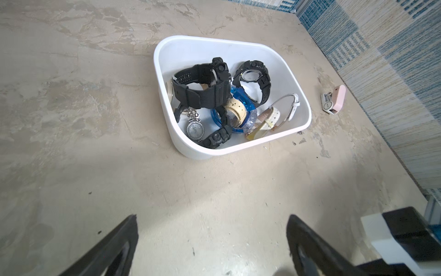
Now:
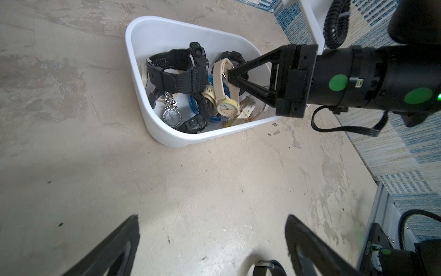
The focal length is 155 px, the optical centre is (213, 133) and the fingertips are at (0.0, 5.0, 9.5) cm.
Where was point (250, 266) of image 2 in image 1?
out of view
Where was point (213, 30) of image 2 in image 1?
[234, 42]
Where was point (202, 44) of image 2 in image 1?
[224, 58]
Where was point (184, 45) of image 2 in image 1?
[206, 59]
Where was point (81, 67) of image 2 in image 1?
[115, 87]
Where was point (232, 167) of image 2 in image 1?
[255, 178]
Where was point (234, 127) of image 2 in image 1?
[257, 140]
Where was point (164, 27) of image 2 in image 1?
[188, 44]
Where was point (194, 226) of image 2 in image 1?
[218, 239]
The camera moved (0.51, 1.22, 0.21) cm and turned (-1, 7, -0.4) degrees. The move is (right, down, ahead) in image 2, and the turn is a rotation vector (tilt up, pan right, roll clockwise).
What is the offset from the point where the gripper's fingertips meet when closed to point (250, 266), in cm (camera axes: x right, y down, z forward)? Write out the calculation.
In image 1: out of view, so can't triangulate
Estimated depth ≈ 20.5 cm
Right of the camera ≈ 5.0 cm
Down from the camera ≈ 16.5 cm
Offset = (right, down, depth) − fingertips = (5.0, 16.5, 20.5) − (0.0, 5.0, 9.5) = (5.0, 11.5, 11.0) cm
Between the fingers? no
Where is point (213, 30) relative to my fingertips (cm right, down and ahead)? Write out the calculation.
In image 1: (234, 42)
Lens distortion: small
Corrected for the turn = (234, 42) rotated by (1, -7, 0.4) degrees = (216, 39)
Disparity in y = 39 − 30 = 9 px, too small to triangulate
Estimated depth ≈ 25.2 cm
Right of the camera ≈ 0.0 cm
Down from the camera ≈ -15.8 cm
Offset = (right, down, depth) − fingertips = (0.0, -15.8, 25.2) − (0.0, 5.0, 9.5) = (0.0, -20.8, 15.7) cm
Between the fingers? no
